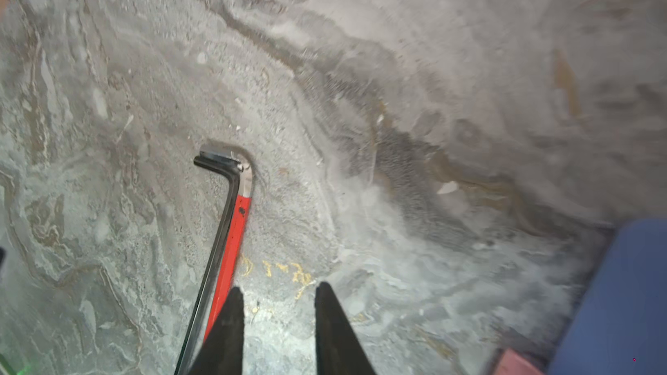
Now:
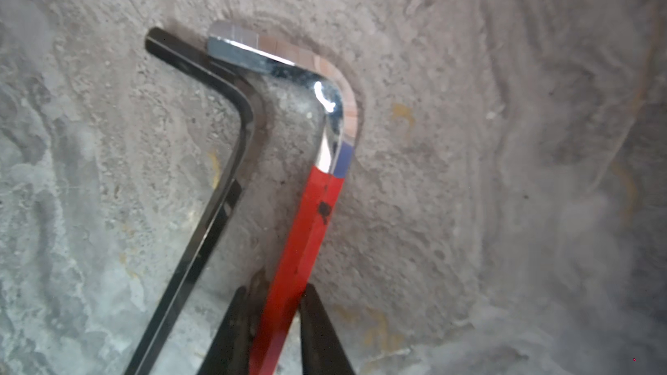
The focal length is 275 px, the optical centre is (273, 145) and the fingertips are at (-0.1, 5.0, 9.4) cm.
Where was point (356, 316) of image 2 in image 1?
[287, 267]
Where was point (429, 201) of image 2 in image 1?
[304, 204]
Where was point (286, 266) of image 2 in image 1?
[231, 242]
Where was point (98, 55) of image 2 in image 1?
[171, 176]
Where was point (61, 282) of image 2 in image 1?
[161, 277]
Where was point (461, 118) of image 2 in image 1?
[307, 167]
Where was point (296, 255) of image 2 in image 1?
[234, 235]
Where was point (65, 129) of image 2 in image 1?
[160, 207]
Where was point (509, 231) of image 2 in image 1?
[341, 210]
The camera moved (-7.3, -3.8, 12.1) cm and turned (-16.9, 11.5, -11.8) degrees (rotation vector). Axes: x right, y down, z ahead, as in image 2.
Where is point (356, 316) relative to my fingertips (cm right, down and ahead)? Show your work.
Match in image 1: (287, 267)
Lens distortion: small
With the camera's turn undone = (287, 267) rotated by (16.9, -11.5, 11.8) degrees = (217, 175)
Parallax in y = 175 - 316 = -141 px
Pixels from centre = 175 - 145 = 30 px
Depth = (focal length · move down - pixels from centre · move ahead) / parallax = (275 · (-3.8) - 30 · 12.1) / (-141) = (-1045 - 363) / (-141) = -1408 / (-141) = 10.0 cm
Right of the camera ≈ 3.0 cm
Down from the camera ≈ 5.8 cm
From the fingertips = (right, down, depth) - fingertips = (3.0, 5.8, 10.0) - (-0.1, 5.0, 9.4) = (3.1, 0.8, 0.6) cm
Between the fingers? maybe
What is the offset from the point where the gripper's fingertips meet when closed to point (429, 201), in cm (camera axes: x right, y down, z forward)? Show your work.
Match in image 1: (304, 204)
Lens distortion: small
With the camera's turn undone = (304, 204) rotated by (16.9, -11.5, 11.8) degrees = (244, 122)
Parallax in x = 244 - 429 = -185 px
Pixels from centre = 244 - 273 = -29 px
Depth = (focal length · move right - pixels from centre · move ahead) / parallax = (275 · (-7.3) - (-29) · 12.1) / (-185) = (-2007.5 - (-350.9)) / (-185) = -1656.6 / (-185) = 9.0 cm
Right of the camera = (x - centre x) · depth / focal length = (429 - 273) · 9.0 / 275 = 5.1 cm
Down from the camera = (y - centre y) · depth / focal length = (201 - 145) · 9.0 / 275 = 1.8 cm
From the fingertips = (right, down, depth) - fingertips = (5.1, 1.8, 9.0) - (-0.1, 5.0, 9.4) = (5.2, -3.2, -0.4) cm
Between the fingers? no
